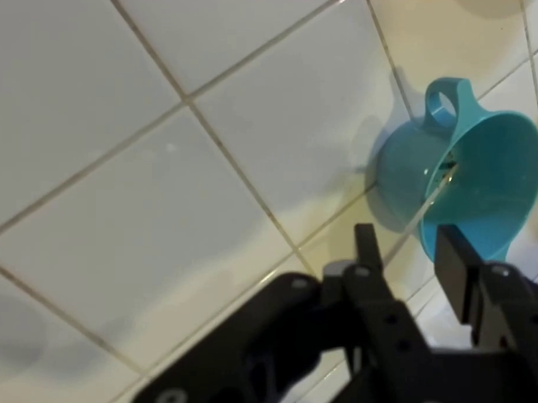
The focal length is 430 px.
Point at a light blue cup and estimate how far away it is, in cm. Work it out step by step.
Location: (487, 140)
Edge pixels: (392, 134), (527, 218)
Size in pixels = √((527 - 392)² + (218 - 134)²) = 159 px
Actual size ≈ 10.2 cm
Distance from the camera = focal length × actual size / size in pixels = 430 × 10.2 / 159 = 27.6 cm
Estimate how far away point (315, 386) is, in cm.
32.4
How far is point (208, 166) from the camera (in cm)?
22.1
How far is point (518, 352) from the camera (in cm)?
9.0
